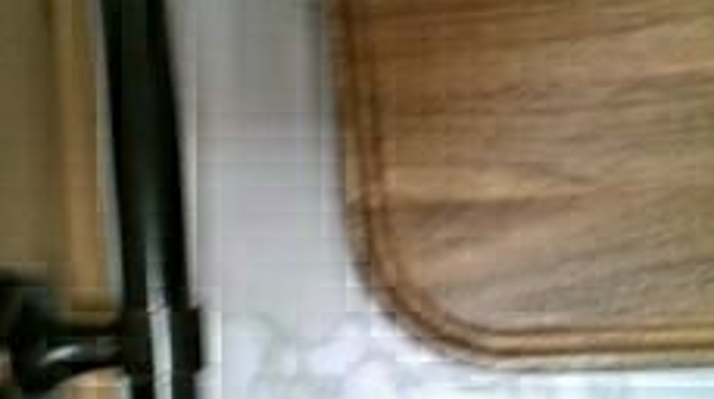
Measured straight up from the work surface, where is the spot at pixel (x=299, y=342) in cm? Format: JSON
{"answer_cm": 0.0}
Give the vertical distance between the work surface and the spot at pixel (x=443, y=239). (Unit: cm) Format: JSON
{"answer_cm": 1.6}
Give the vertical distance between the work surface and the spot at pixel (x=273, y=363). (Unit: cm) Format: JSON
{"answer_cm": 0.0}
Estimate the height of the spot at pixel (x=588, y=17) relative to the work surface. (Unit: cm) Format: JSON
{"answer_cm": 1.6}
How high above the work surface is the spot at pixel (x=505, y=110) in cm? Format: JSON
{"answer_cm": 1.5}
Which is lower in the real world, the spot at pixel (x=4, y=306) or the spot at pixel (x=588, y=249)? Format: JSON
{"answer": "spot at pixel (x=588, y=249)"}
